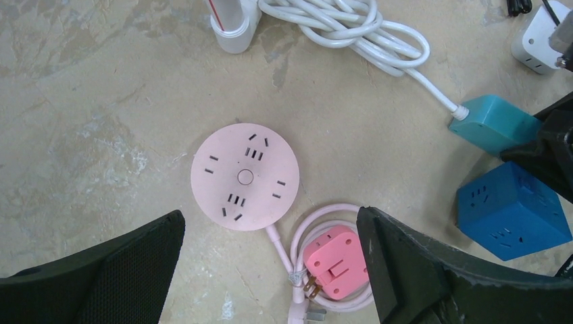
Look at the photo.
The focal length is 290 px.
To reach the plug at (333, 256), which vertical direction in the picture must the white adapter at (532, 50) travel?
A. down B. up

A

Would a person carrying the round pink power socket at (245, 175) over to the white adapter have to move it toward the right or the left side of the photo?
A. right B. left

A

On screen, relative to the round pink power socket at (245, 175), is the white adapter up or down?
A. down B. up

B

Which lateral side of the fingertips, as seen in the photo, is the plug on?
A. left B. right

B

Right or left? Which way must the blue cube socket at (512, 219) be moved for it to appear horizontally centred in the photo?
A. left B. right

A

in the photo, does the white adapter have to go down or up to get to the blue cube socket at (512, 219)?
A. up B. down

B

